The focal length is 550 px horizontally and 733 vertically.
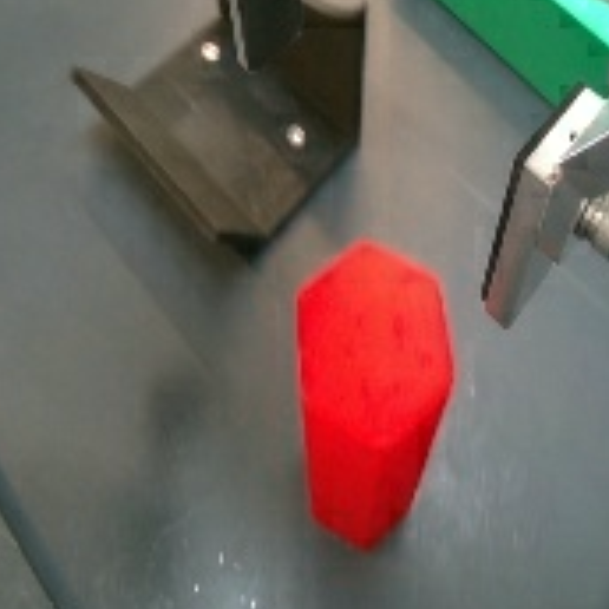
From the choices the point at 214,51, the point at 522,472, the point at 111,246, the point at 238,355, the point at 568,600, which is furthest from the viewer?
the point at 214,51

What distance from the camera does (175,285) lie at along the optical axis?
0.956 ft

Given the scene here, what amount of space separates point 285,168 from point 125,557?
0.165 meters

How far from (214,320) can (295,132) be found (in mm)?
95

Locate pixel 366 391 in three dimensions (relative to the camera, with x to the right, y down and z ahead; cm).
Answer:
(1.8, 1.8, 15.6)

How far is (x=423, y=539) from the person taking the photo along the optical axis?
23.9 centimetres

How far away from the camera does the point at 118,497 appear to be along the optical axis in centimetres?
25.2

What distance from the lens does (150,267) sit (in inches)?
11.66

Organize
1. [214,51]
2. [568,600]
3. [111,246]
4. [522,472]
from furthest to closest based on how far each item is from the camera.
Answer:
[214,51] > [111,246] > [522,472] > [568,600]

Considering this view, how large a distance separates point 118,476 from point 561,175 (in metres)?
0.216

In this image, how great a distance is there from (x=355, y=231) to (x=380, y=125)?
61 millimetres

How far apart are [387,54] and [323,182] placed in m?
0.091

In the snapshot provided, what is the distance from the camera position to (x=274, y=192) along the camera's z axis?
0.994 feet

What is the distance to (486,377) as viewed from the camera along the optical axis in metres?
0.264

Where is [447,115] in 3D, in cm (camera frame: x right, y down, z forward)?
(8.8, -8.7, 32.9)

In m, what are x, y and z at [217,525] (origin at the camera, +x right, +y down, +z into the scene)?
(-0.037, 0.071, 0.246)

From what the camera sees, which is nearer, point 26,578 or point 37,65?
point 26,578

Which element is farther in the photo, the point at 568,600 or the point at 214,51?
the point at 214,51

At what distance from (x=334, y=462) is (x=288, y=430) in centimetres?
8.4

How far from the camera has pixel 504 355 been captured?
0.268m

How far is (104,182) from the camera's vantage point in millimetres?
318

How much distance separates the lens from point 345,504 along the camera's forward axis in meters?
0.203

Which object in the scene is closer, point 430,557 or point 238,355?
point 430,557
